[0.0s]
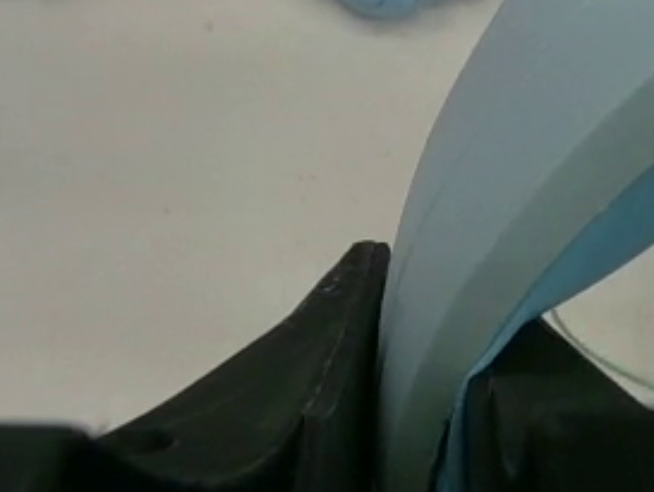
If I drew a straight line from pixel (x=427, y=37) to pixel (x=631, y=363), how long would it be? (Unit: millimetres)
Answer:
About 267 mm.
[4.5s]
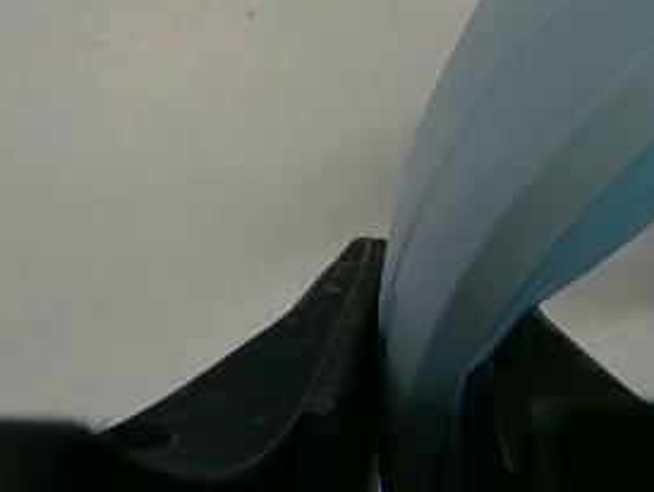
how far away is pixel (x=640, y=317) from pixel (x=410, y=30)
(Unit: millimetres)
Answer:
Around 133 mm, point to point.
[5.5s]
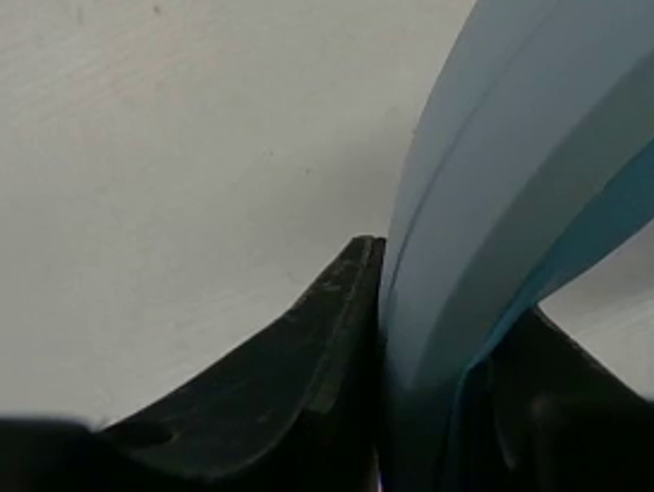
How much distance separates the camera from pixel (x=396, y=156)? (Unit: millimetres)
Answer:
That's 328 mm.
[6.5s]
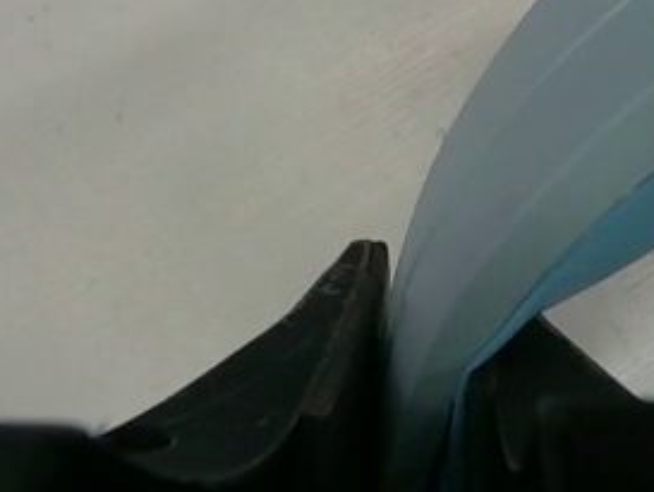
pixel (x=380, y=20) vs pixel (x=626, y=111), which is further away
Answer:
Pixel (x=380, y=20), I'd say.
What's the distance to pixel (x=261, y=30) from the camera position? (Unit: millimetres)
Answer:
Maybe 431 mm.
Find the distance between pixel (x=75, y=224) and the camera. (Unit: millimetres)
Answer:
Looks like 429 mm.
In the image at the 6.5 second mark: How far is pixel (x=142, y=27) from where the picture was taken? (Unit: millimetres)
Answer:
It's about 431 mm away.
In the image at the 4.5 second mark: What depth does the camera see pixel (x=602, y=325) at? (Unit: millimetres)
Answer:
Looks like 335 mm.
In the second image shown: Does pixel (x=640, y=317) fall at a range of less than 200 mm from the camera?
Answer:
no
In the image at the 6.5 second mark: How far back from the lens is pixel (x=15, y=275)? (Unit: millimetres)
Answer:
Roughly 428 mm from the viewpoint.
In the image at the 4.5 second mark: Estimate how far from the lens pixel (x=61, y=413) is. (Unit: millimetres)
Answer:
I'd say 365 mm.
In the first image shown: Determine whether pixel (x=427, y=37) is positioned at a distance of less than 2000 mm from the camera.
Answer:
yes
